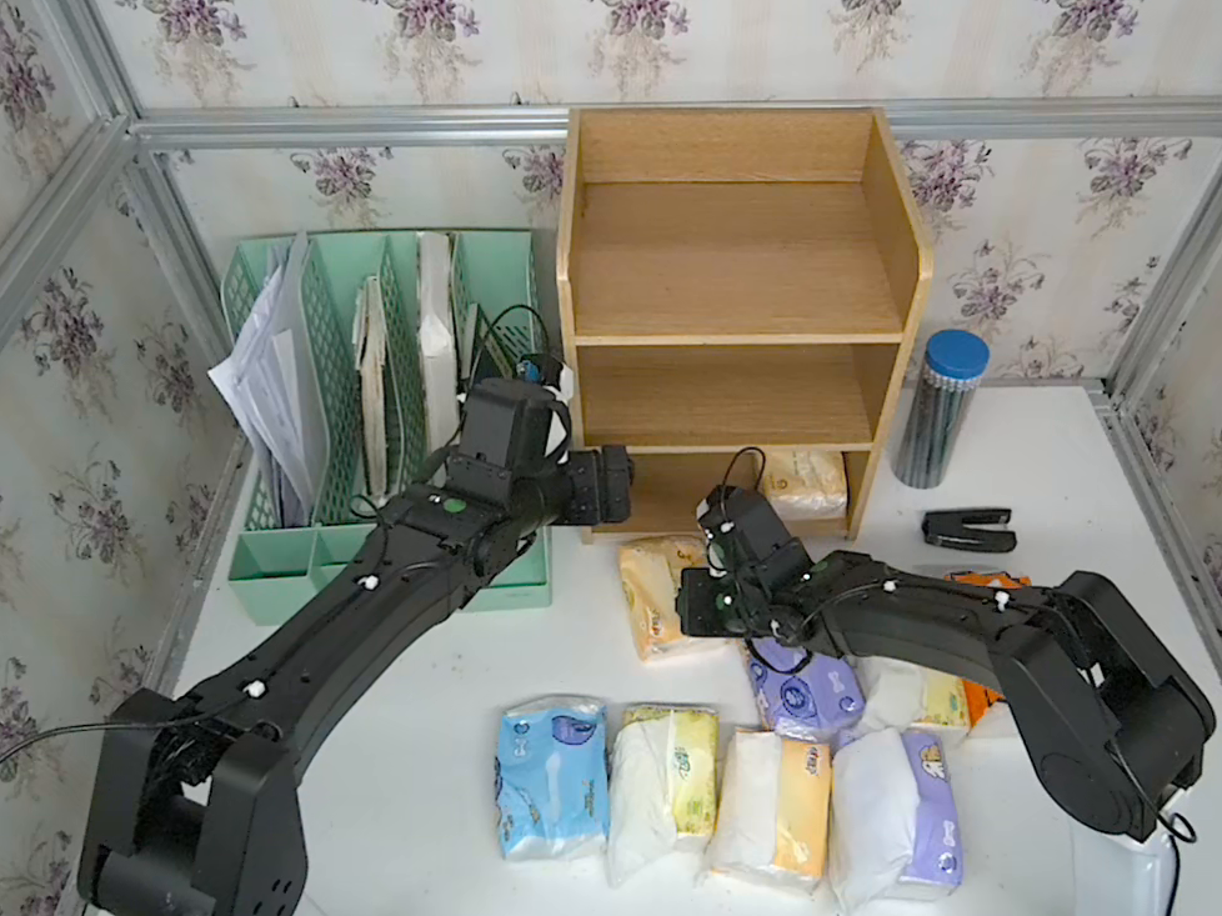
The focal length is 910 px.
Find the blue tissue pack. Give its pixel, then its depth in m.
(549, 740), 0.861 m
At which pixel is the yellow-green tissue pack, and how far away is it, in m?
(660, 754), 0.848 m
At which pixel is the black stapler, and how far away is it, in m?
(967, 527), 1.064 m
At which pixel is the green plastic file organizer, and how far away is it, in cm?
(356, 356), 96.1 cm
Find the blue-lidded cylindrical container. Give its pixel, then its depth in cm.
(955, 363), 99.0 cm
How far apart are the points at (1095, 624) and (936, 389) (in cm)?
48.0
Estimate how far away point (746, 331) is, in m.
0.83
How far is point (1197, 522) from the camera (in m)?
1.14
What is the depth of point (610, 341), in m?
0.83
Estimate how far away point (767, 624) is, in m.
0.73
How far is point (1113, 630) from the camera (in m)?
0.54
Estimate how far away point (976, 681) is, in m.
0.59
